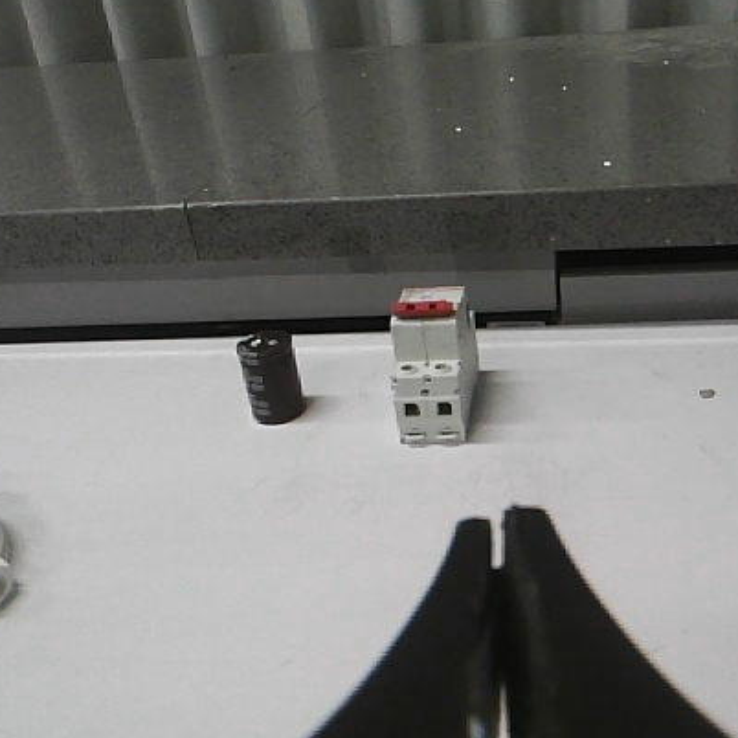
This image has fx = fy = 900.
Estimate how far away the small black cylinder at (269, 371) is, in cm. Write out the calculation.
Real span ≈ 5.1 cm
Opposite edges: (261, 333), (280, 423)
Span in pixels = sqrt((280 - 261)^2 + (423 - 333)^2) = 92 px
Distance = focal length * real span / span in pixels = 900 * 5.1 / 92 = 49.9 cm
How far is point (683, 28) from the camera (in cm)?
104.4
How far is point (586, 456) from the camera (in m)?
0.457
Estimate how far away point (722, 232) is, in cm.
54.0
